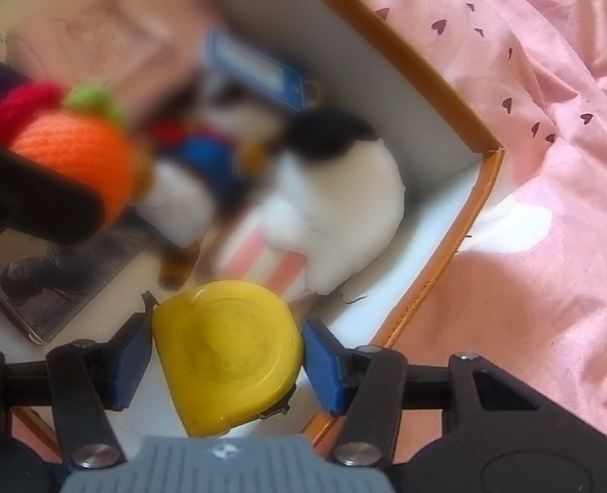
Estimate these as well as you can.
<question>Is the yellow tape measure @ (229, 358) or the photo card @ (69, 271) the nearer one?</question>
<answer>the yellow tape measure</answer>
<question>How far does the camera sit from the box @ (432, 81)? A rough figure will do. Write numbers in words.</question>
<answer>one hundred ninety-nine millimetres</answer>
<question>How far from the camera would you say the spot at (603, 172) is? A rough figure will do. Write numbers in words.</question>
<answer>three hundred thirty-eight millimetres</answer>
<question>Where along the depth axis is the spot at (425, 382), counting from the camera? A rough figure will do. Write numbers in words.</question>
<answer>eighty-nine millimetres</answer>
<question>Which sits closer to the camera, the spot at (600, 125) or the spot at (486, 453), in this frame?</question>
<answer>the spot at (486, 453)</answer>
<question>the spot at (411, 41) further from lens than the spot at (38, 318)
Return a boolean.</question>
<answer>true</answer>
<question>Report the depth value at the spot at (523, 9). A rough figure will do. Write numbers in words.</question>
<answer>three hundred seventy-six millimetres</answer>
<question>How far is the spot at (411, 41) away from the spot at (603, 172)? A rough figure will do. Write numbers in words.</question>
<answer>two hundred twenty millimetres</answer>
